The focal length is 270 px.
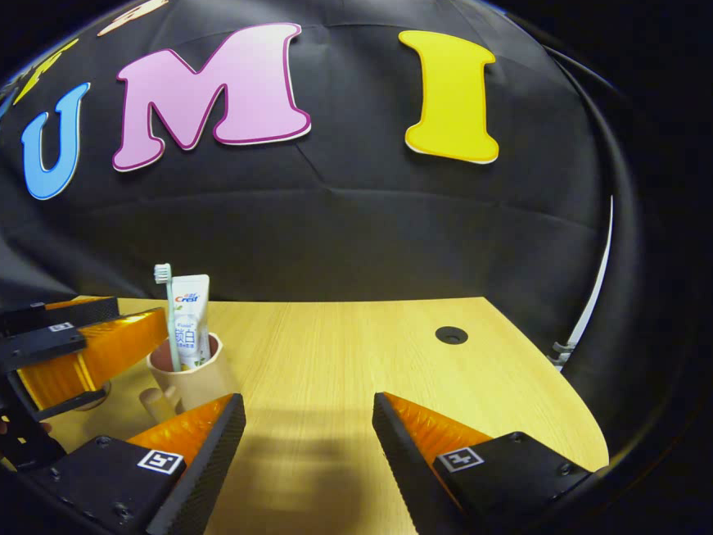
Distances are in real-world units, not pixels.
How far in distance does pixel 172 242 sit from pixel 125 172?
0.618ft

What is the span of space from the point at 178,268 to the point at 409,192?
0.463 metres

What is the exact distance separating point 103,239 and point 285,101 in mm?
496

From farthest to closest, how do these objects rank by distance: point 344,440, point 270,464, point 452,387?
point 452,387 → point 344,440 → point 270,464

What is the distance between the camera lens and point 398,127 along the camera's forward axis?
14.17 inches

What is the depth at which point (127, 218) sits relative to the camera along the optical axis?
14.10 inches

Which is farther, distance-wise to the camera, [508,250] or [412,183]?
[508,250]

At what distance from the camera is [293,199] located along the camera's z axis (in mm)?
397

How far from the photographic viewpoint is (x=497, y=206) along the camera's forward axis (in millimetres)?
432

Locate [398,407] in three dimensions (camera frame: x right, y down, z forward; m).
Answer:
(0.026, 0.082, 0.120)

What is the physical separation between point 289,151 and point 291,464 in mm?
442

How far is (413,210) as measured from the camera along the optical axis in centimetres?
42.8

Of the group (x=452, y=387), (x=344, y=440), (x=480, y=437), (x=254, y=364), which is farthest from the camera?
(x=254, y=364)

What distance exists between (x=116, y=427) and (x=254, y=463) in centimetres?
17.4

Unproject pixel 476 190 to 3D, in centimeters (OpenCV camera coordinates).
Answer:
(21.9, -15.3, 41.7)

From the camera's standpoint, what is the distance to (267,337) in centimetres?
35.9

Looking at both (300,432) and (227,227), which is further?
(227,227)

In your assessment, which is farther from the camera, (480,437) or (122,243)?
(122,243)

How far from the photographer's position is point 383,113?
347 mm

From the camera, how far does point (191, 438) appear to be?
71mm

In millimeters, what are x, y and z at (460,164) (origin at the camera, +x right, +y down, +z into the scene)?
(184, -196, 394)

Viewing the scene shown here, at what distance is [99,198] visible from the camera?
1.043 ft

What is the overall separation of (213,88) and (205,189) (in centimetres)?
20.2
